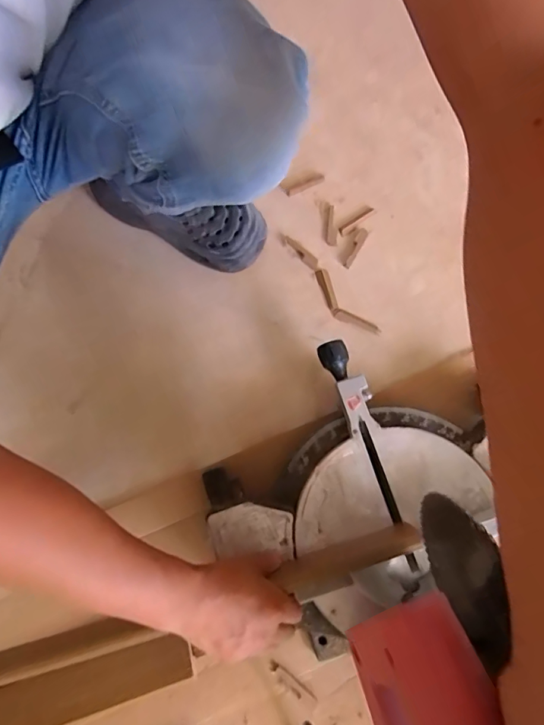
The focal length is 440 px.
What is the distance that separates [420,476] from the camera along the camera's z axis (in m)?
0.537

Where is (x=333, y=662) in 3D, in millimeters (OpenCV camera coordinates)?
(78, 383, 555)

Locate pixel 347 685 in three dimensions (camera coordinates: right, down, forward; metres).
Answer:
(0.096, 0.409, 0.550)

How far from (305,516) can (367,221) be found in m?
0.455

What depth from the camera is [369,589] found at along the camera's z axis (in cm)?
49.0

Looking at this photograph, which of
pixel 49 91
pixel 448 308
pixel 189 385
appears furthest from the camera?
pixel 189 385

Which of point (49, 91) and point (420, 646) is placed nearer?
point (420, 646)

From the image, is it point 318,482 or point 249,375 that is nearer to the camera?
point 318,482

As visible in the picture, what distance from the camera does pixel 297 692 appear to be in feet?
1.818

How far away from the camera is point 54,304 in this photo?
0.705m

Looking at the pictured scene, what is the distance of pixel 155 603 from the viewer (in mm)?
374

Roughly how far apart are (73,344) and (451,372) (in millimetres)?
579

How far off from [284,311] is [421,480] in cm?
31.3

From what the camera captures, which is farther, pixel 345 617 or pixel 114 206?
pixel 114 206

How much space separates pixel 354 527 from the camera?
1.734 ft

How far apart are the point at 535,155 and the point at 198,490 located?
1.916 feet

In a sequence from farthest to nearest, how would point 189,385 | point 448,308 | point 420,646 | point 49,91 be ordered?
1. point 189,385
2. point 448,308
3. point 49,91
4. point 420,646

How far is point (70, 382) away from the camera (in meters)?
0.675

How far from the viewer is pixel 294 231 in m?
0.688

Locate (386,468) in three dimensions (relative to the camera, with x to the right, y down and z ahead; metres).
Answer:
(0.142, 0.132, 0.541)

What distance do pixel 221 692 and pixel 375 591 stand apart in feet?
0.870

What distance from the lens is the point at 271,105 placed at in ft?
0.915

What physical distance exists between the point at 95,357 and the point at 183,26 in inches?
21.26
